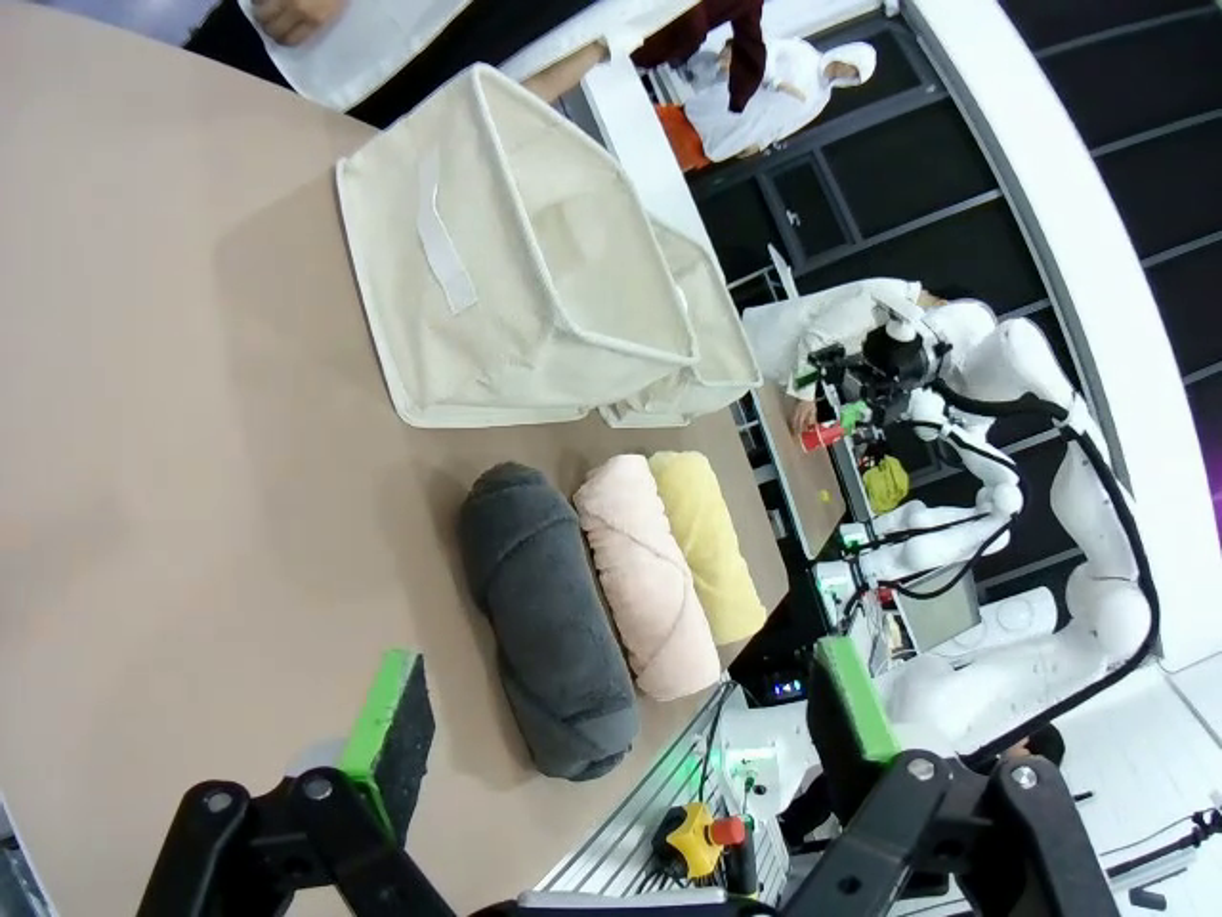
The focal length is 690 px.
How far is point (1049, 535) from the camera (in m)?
4.02
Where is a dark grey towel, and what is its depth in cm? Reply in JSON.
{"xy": [545, 612], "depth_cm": 41.8}
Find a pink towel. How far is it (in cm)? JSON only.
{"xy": [646, 593], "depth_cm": 57.8}
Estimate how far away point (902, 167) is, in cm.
420.7
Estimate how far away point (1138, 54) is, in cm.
315.1
